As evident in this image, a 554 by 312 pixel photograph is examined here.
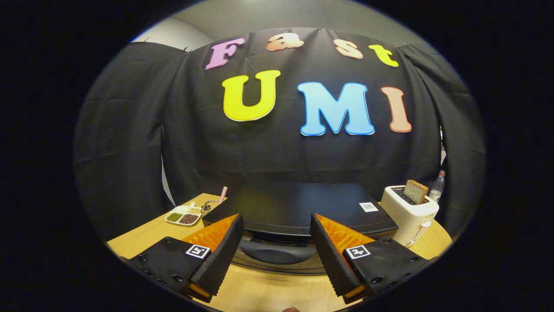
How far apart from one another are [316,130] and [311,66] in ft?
1.215

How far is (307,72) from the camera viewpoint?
1.715 ft

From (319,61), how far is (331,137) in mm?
450

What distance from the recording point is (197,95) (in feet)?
1.975

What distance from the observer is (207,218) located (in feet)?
0.638

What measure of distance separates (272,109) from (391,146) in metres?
0.606

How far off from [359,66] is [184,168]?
3.832 feet

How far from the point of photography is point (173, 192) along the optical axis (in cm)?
71.2

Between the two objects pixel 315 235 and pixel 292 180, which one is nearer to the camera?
pixel 315 235

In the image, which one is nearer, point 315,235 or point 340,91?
point 315,235

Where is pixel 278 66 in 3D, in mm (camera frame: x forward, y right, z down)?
(535, -10, -515)

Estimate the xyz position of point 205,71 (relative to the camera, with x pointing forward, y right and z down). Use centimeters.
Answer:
(57.5, -45.0, -59.7)

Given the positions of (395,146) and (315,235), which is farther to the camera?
(395,146)

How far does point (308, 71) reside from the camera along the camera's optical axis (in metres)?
0.522

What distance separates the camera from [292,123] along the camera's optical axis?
1.884ft

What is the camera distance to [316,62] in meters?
0.505

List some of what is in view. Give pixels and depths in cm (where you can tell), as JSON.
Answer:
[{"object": "glossy black toaster oven", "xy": [298, 212], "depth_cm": 22.3}, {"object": "white toaster", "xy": [409, 214]}, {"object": "pale wooden tabletop", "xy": [268, 290]}]

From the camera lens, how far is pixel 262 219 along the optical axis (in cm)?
20.3
